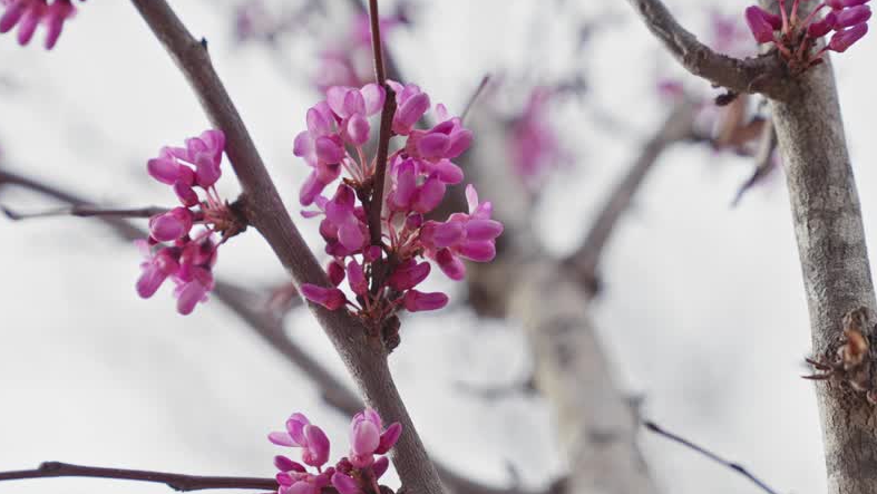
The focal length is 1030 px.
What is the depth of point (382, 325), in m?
0.216
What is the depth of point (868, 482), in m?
0.215
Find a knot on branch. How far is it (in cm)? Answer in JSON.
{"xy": [857, 356], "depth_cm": 20.3}
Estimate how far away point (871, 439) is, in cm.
21.5
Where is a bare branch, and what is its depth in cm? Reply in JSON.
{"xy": [78, 471], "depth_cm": 20.4}
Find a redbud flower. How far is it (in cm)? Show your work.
Position in the image: (399, 207)
Edge pixels: (371, 85), (391, 342)
Apparent size = sqrt((391 - 371)**2 + (342 - 85)**2) = 258 px
Physical size ~ 5.5 cm
Depth = focal length * physical size / apparent size = 1030 * 5.5 / 258 = 22.0 cm
